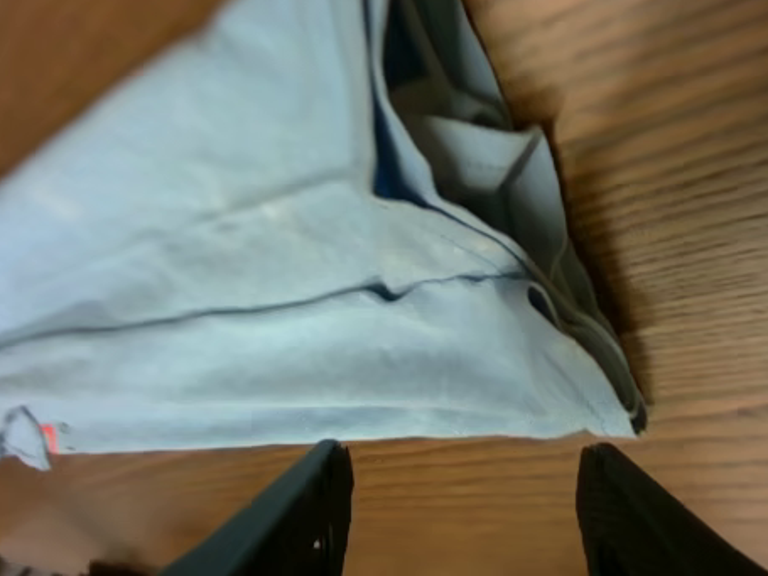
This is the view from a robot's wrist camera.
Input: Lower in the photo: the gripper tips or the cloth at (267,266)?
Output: The gripper tips
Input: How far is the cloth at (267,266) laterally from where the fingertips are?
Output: Left by 7.6 centimeters
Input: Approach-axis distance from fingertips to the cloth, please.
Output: 12.1 centimeters
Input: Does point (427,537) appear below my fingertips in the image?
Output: Yes
